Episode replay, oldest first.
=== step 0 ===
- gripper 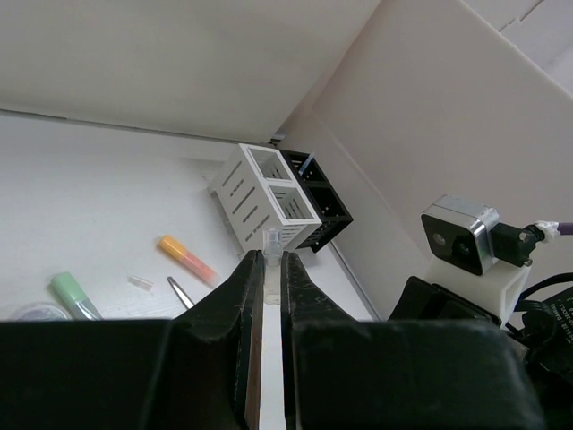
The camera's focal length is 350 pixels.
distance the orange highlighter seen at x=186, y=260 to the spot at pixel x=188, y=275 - 0.025 m
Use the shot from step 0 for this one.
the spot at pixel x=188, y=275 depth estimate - 0.566 m
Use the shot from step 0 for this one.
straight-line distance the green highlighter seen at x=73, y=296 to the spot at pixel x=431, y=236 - 0.417 m
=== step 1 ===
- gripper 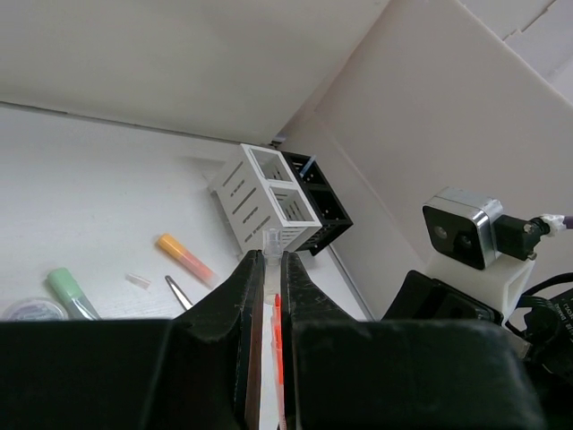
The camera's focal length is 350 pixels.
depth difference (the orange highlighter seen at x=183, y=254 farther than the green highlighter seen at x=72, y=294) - 0.141 m
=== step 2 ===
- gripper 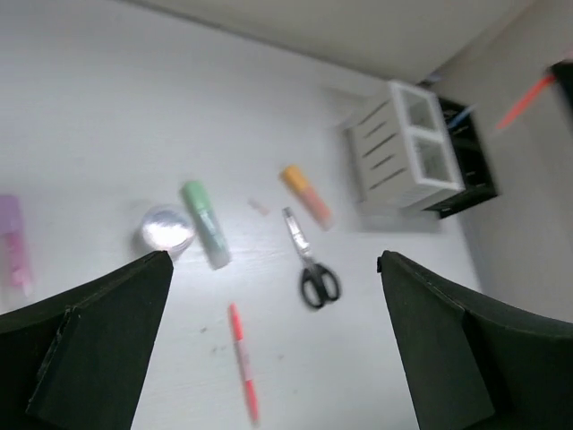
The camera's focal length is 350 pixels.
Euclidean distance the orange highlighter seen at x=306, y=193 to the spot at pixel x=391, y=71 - 0.452 m
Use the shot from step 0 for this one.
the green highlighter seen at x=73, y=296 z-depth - 0.427 m
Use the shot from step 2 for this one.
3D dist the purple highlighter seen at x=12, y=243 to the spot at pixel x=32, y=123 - 0.150 m
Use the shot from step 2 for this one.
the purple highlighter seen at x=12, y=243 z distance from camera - 0.347 m
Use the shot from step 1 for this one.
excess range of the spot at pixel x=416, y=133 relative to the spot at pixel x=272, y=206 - 0.189 m
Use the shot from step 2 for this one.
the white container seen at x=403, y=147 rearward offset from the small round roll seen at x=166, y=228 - 0.145 m
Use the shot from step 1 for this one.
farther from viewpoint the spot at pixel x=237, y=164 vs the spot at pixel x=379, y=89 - the spot at pixel x=379, y=89
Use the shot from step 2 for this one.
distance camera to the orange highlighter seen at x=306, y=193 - 0.551 m
